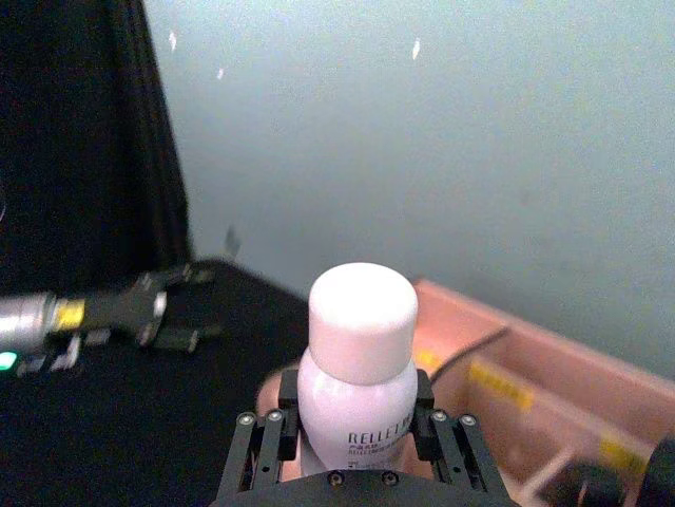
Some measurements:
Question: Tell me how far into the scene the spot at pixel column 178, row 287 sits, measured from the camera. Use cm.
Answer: 43.7 cm

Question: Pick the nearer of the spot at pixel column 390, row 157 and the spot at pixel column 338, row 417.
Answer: The spot at pixel column 338, row 417

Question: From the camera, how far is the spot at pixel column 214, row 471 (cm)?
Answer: 38.0 cm

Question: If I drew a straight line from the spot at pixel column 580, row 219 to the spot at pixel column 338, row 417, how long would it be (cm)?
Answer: 32.2 cm

